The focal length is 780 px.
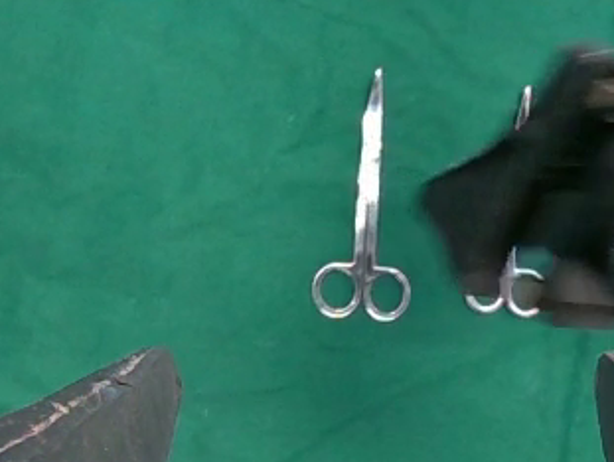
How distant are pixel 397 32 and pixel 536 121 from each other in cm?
19.6

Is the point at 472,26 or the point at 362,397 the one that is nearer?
the point at 362,397

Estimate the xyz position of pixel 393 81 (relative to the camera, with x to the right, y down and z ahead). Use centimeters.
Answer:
(5.0, -8.4, 44.2)

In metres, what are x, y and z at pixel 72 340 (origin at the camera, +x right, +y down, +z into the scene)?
(-0.113, 0.054, 0.391)

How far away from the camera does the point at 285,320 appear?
1.365 ft

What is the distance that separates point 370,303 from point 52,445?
0.330 metres

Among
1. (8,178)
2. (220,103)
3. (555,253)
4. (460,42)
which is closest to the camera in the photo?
(555,253)

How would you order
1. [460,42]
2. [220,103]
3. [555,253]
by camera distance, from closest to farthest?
[555,253]
[220,103]
[460,42]

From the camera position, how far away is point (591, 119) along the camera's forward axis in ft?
0.843

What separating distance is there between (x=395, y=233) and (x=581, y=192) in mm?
179

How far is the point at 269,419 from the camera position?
0.410 metres

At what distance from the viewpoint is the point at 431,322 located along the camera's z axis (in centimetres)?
43.5

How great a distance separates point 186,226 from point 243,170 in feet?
0.137

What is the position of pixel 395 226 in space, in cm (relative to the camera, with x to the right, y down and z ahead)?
(5.1, -0.3, 43.5)

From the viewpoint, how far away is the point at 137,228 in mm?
403

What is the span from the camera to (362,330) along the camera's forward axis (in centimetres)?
42.5

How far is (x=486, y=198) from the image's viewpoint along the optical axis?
11.65 inches

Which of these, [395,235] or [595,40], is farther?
[595,40]

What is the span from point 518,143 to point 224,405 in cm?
21.3

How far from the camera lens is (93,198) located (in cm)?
40.0

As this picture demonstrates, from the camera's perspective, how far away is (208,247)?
16.14 inches

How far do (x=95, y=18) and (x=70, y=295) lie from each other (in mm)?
137

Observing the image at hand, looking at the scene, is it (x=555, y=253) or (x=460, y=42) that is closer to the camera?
(x=555, y=253)
